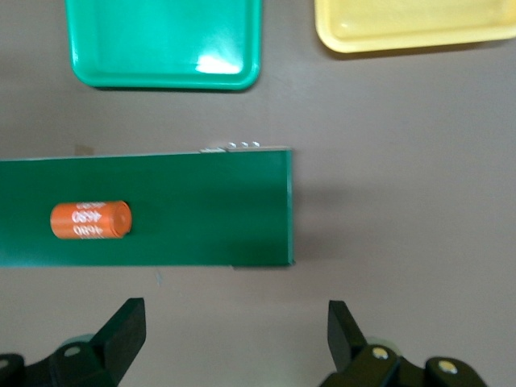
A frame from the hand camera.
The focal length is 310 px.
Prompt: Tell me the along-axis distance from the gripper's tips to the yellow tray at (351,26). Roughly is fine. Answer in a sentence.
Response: Along where the gripper points, the separation between its tips and the yellow tray at (351,26) is 11 inches.

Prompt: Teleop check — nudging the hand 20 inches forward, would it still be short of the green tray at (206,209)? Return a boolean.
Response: False

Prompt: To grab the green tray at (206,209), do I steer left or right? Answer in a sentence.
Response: Relative to the gripper, the green tray at (206,209) is on the left.

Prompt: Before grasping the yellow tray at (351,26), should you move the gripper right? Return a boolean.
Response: True

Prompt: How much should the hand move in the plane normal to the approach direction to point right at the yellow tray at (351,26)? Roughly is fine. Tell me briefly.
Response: Move 5 inches to the right and 10 inches up.

